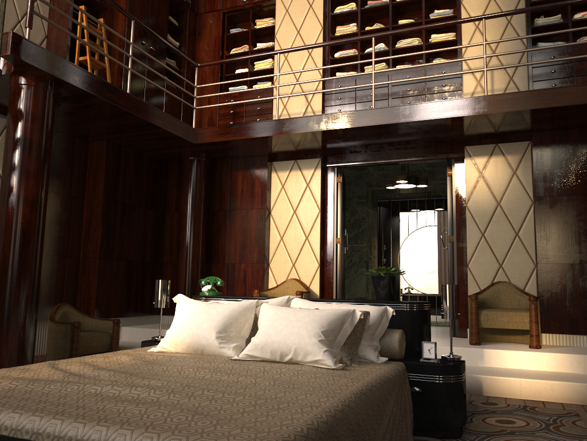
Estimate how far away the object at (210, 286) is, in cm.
349.7
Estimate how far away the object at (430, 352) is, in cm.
258.6
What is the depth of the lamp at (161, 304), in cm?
333.1
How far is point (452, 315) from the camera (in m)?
2.628
